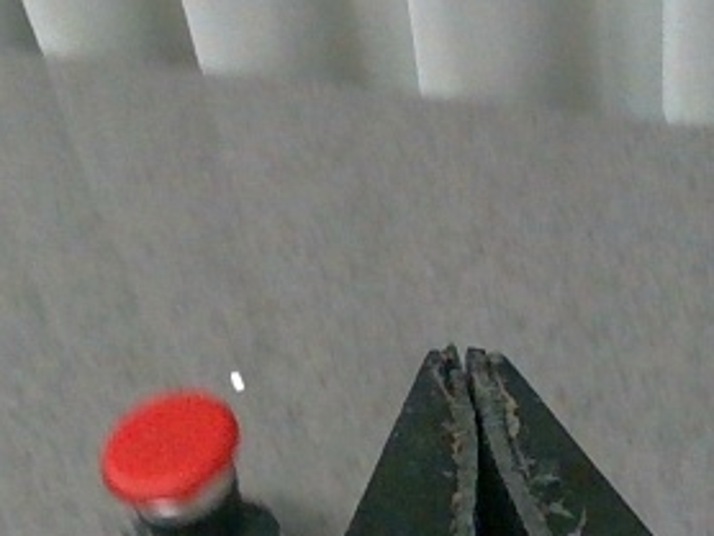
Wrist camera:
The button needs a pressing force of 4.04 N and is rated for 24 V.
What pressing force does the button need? The button needs a pressing force of 4.04 N.
What is the direct line distance between the spot at (14, 493) and the red button near (186, 511)? Report lengths in centimetres. Around 13.4 centimeters.
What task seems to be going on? Possibly pressing a red button
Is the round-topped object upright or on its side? Upright
Does the spot at (648, 124) appear deeper in the image than the red button near (186, 511)? Yes.
Please tell me the depth of the spot at (14, 493) as seen from the camera. Report lengths in centimetres. Around 38.4 centimeters.
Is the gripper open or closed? The gripper is closed, or very nearly so.
Depth estimate for the spot at (342, 134), please. Report lengths in centimetres. Around 55.4 centimeters.
